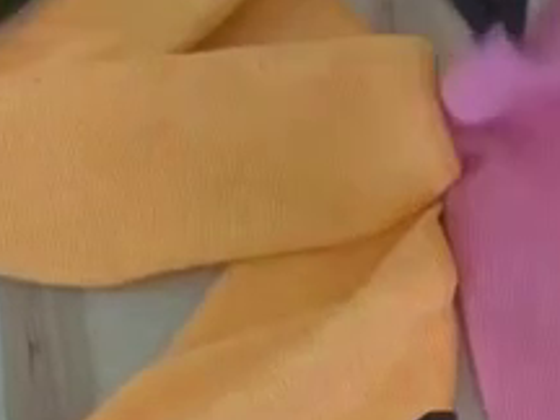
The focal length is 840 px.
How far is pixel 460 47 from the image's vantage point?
0.37 metres

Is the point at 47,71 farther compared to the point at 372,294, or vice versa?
the point at 47,71

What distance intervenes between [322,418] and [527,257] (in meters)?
0.11

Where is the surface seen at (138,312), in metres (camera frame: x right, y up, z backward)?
(-0.058, -0.045, -0.385)

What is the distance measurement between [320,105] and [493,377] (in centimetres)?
13.3

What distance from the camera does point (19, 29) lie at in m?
0.42

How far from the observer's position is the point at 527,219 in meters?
0.34

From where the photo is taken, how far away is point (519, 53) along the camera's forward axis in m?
0.28

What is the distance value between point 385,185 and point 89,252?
13.0 centimetres

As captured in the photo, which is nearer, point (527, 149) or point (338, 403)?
point (338, 403)

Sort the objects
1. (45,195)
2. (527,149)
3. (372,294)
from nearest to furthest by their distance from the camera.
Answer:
(372,294) < (527,149) < (45,195)

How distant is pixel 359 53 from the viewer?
1.175 feet

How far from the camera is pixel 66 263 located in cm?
38.8

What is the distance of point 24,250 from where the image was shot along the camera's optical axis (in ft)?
1.28

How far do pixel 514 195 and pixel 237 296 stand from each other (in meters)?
0.12

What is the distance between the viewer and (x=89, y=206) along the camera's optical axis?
1.265ft

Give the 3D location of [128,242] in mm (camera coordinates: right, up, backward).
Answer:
(-60, -15, -382)

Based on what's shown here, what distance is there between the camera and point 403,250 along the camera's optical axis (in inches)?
12.78

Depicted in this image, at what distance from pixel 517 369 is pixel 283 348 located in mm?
95

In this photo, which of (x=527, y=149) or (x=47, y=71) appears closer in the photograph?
(x=527, y=149)

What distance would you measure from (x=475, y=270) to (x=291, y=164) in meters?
0.09

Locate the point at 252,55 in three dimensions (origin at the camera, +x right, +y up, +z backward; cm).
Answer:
(-0.9, 6.4, -37.3)

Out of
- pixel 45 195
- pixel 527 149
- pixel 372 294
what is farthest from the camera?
pixel 45 195
